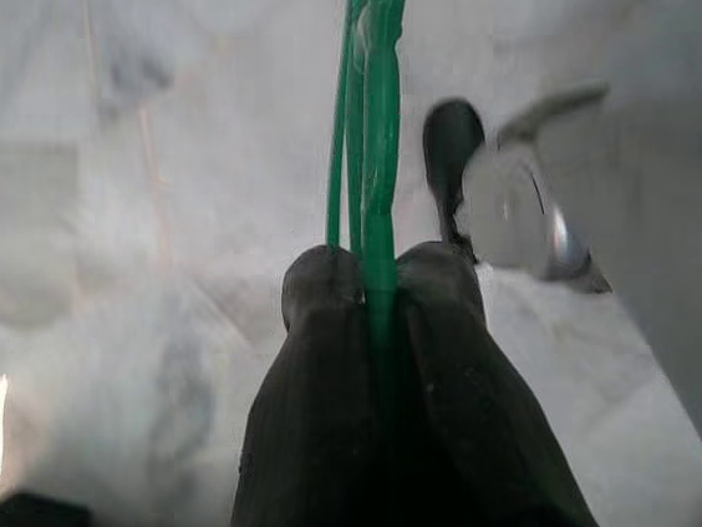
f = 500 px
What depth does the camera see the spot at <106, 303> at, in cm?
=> I'd say 64.6 centimeters.
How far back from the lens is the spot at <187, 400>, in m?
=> That's 0.681 meters.
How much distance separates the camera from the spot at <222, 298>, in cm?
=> About 63.9 centimeters from the camera.
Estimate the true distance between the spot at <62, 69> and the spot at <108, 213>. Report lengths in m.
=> Roughly 0.179 meters.
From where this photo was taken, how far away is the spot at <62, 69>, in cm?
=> About 58.1 centimeters from the camera.
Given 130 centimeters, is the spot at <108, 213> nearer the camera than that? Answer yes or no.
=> yes
